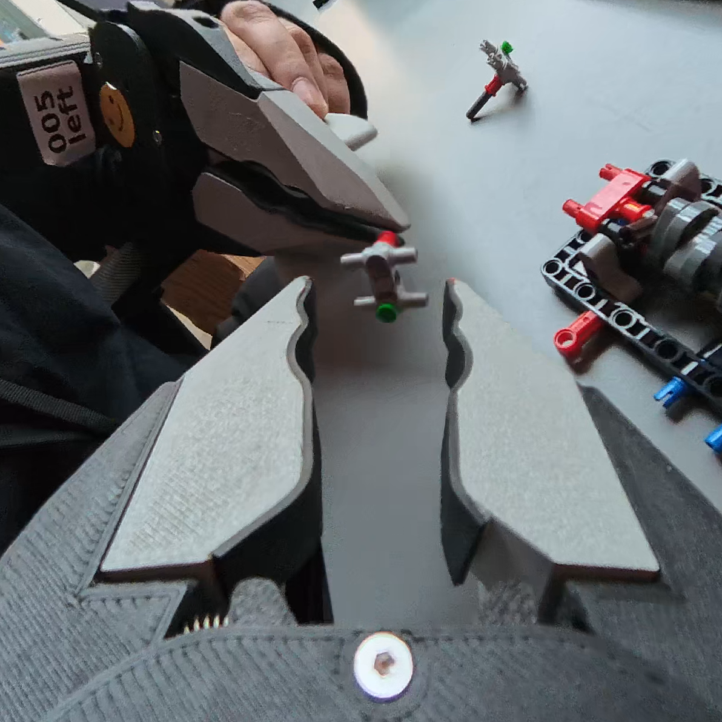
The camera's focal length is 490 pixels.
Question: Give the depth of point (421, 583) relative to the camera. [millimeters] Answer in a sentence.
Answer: From the lens, point (421, 583) is about 157 millimeters away.

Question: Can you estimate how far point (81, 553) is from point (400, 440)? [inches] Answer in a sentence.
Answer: The Euclidean distance from point (400, 440) to point (81, 553) measures 5.1 inches.

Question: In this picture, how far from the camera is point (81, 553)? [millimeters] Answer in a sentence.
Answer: From the lens, point (81, 553) is about 68 millimeters away.

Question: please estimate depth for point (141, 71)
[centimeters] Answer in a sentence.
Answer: From where the picture was taken, point (141, 71) is about 18.1 centimeters away.

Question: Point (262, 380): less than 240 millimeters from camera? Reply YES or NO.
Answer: YES

